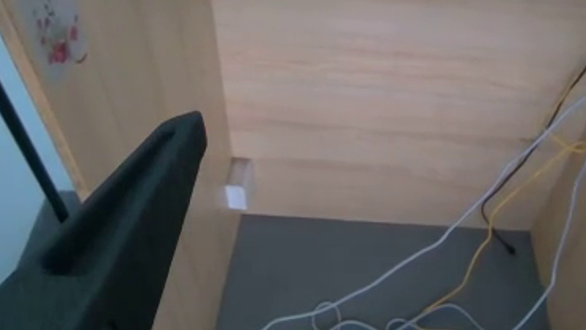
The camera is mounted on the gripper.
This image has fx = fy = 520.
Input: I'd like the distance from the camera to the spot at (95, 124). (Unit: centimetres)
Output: 51.3
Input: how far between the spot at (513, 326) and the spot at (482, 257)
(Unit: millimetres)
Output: 175
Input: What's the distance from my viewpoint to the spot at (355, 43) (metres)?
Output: 0.937
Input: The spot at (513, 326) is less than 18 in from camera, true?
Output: nope
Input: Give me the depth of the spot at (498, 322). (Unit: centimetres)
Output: 114.6
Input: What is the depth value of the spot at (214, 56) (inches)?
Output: 38.3
